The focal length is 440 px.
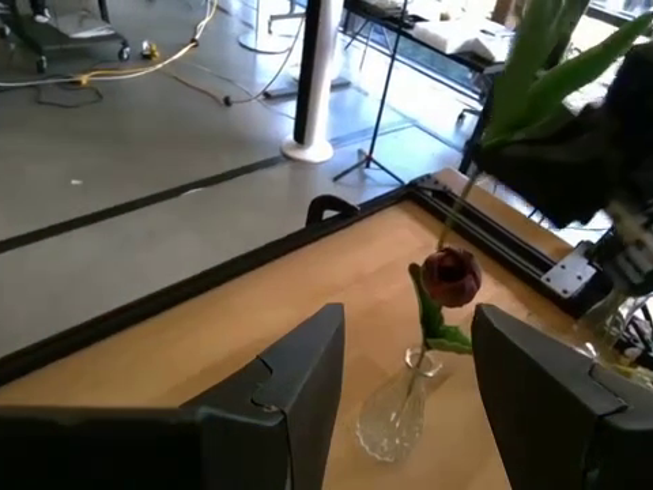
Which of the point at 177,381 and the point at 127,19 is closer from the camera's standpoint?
the point at 177,381

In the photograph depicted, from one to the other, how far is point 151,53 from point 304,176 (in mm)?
1677

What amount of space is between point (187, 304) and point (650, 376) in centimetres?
61.4

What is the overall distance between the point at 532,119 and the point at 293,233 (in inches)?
19.37

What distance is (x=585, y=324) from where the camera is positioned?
2.040 feet

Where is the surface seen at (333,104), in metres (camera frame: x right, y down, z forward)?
(0.059, -1.016, 3.190)

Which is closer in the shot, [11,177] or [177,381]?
[177,381]

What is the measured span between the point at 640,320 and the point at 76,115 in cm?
279.9

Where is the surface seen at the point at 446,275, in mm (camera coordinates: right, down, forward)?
(59, 15, 212)

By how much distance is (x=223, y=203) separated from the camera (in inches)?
84.81

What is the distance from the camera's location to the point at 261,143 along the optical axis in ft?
8.594

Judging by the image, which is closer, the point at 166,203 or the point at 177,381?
the point at 177,381

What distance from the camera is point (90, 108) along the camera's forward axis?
2628 mm

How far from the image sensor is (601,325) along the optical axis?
2.022 feet

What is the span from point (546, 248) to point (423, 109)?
2.810 meters

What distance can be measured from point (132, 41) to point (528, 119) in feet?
12.526

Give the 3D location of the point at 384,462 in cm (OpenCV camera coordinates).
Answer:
(6.1, 22.8, 45.6)

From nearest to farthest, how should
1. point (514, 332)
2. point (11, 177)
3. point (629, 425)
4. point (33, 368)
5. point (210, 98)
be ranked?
point (629, 425), point (514, 332), point (33, 368), point (11, 177), point (210, 98)

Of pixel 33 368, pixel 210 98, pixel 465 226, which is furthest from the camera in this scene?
pixel 210 98

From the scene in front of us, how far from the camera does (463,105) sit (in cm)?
352.0

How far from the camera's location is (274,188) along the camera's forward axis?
231.8 centimetres

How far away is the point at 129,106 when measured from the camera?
2696 mm

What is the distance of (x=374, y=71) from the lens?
149.27 inches
